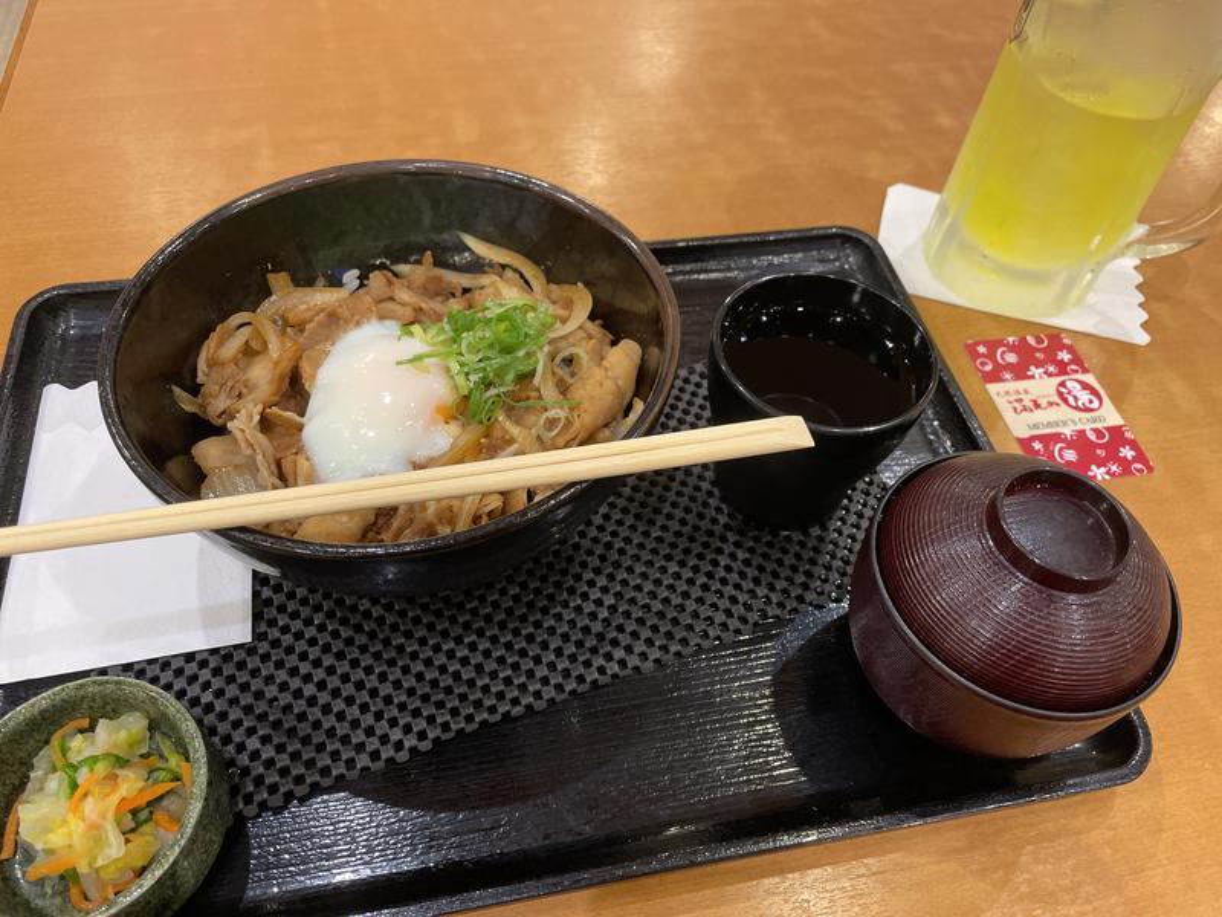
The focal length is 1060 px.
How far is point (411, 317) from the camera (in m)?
0.351
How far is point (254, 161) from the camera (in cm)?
47.4
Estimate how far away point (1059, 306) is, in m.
0.434
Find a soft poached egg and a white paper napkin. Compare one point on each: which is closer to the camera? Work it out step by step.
Soft poached egg: pixel (376, 407), depth ≈ 32.1 cm
White paper napkin: pixel (1086, 317), depth ≈ 43.7 cm
Compare the depths: 32.1 < 43.7
Closer to the camera: soft poached egg
